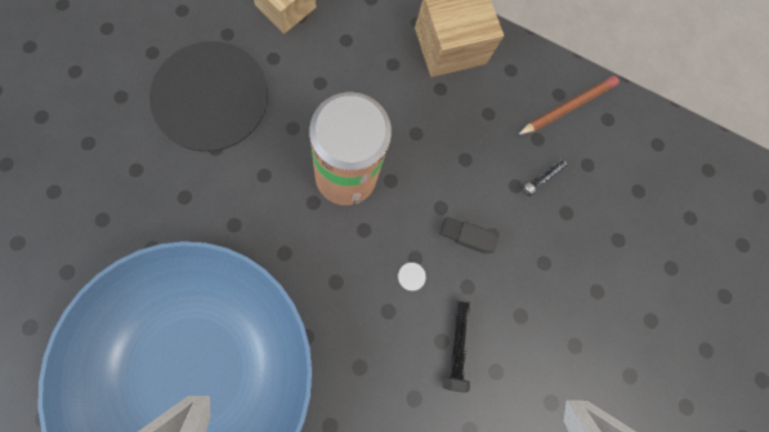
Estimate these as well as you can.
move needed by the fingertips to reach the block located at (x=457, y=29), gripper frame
3.3 inches to the right; 2.4 inches up; 15.1 inches forward
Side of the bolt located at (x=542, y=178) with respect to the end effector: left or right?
Right
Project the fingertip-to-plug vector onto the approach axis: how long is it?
Approx. 13.1 inches
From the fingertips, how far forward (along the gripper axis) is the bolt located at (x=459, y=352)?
Approx. 11.5 inches
